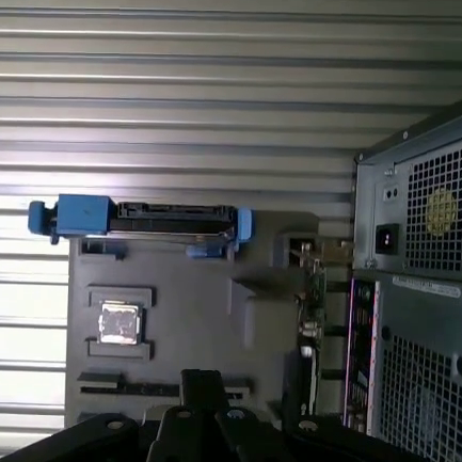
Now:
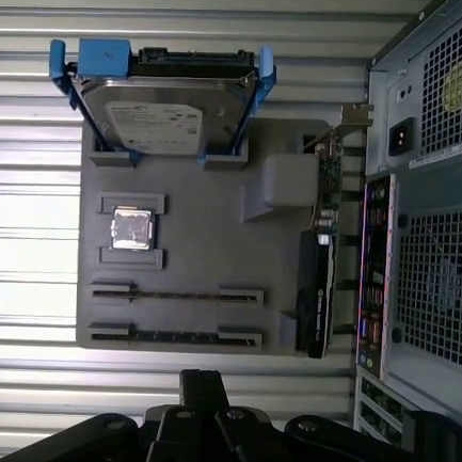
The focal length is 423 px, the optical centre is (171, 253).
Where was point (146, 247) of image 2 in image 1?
[134, 341]
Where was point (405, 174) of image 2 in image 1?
[389, 288]
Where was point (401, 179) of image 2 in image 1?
[385, 291]
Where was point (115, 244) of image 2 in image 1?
[103, 339]
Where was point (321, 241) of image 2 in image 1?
[305, 353]
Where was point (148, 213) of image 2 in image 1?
[136, 308]
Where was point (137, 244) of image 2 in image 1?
[124, 339]
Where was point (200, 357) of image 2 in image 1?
hidden
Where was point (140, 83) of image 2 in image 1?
[119, 235]
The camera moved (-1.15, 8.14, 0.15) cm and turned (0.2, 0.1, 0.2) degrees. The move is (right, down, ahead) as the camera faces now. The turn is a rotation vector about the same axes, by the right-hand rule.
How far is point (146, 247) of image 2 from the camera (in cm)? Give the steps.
Same point in image 1: (134, 341)
Lens distortion: small
Corrected for the turn = (134, 341) rotated by (-0.2, -0.1, -0.2) degrees = (134, 343)
Disparity in y = 343 - 247 = 96 px
Pixels from centre = 343 - 253 = 90 px
Depth = (focal length · move down - pixels from centre · move ahead) / disparity = (423 · 8.14 - 90 · 0.15) / 96 = (3443.22 - 13.5) / 96 = 3429.72 / 96 = 35.7 cm
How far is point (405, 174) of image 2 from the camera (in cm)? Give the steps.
Same point in image 1: (389, 288)
Lens distortion: small
Corrected for the turn = (389, 288) rotated by (-0.2, -0.1, -0.2) degrees = (388, 289)
Disparity in y = 289 - 174 = 115 px
Pixels from centre = 289 - 253 = 36 px
Depth = (focal length · move down - pixels from centre · move ahead) / disparity = (423 · 8.14 - 36 · 0.15) / 115 = (3443.22 - 5.4) / 115 = 3437.82 / 115 = 29.9 cm
